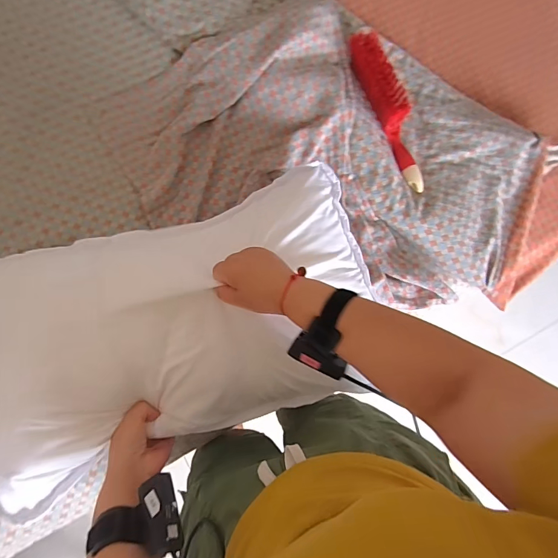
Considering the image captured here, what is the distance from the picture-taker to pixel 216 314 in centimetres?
49.4

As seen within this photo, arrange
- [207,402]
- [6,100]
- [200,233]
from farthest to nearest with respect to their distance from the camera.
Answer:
1. [6,100]
2. [200,233]
3. [207,402]

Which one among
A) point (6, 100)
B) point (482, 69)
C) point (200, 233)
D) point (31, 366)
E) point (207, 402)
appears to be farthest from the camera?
point (482, 69)

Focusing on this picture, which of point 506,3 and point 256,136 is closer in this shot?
point 256,136

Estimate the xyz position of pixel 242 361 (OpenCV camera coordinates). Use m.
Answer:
(-0.049, 0.111, 0.499)

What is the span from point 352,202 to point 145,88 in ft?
1.500

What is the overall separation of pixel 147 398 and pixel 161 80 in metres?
0.591

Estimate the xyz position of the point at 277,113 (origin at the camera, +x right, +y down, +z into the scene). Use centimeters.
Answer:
(-0.3, -31.7, 71.3)

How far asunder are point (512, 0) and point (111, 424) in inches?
44.13

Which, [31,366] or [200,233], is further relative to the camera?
[200,233]

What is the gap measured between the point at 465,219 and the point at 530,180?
159 millimetres

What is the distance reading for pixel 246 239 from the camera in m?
0.553

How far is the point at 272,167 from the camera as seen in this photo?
0.710 m

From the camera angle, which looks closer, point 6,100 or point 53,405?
point 53,405

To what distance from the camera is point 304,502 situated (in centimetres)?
36.3

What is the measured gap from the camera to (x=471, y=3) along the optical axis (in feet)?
2.641

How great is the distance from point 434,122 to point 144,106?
0.571 metres

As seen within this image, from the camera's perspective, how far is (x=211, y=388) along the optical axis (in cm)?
49.5

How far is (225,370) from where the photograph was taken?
49.6 cm

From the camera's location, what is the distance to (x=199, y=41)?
2.250 feet

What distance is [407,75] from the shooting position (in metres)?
0.750

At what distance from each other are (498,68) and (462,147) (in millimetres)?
221

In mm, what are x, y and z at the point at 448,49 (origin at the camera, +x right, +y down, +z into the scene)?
(355, -483, 789)
